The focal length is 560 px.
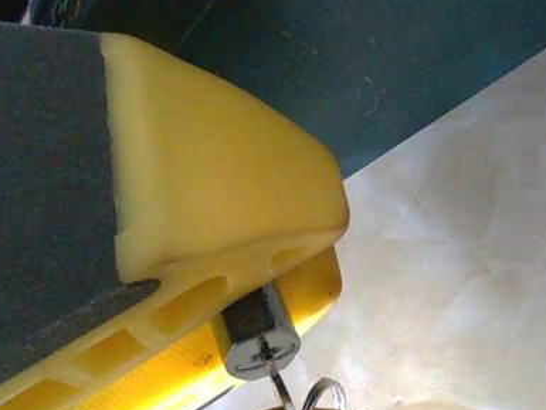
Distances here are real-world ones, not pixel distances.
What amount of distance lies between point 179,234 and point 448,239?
8.0 centimetres

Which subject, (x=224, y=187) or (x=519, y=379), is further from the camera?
(x=519, y=379)

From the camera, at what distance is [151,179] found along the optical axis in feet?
0.214

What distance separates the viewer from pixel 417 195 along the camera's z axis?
13.5 cm

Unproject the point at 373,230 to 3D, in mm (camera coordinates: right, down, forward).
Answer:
(26, 7, 143)

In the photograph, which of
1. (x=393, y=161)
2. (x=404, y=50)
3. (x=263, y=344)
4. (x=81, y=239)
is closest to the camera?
(x=81, y=239)

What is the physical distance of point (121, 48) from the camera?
0.239 ft

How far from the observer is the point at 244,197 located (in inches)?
2.86

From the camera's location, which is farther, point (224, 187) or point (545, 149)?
point (545, 149)

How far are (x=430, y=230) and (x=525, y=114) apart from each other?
3.3 centimetres

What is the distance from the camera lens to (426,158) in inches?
5.33

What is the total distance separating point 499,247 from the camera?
11.5 centimetres

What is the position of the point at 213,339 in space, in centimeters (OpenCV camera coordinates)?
(-1.0, 2.4, 9.7)

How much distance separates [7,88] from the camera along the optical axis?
6.8cm

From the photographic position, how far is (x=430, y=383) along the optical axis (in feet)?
0.393

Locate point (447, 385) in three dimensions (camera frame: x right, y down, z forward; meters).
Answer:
(0.037, 0.039, 0.116)

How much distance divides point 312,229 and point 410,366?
0.060 meters

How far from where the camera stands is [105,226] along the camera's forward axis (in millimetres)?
64

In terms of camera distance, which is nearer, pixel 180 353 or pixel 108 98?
pixel 108 98

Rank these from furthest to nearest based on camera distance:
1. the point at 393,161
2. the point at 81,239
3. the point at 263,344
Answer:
the point at 393,161 > the point at 263,344 > the point at 81,239

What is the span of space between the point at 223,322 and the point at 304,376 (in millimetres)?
69

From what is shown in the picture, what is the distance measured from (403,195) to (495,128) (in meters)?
0.027

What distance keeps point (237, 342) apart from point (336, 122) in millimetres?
62
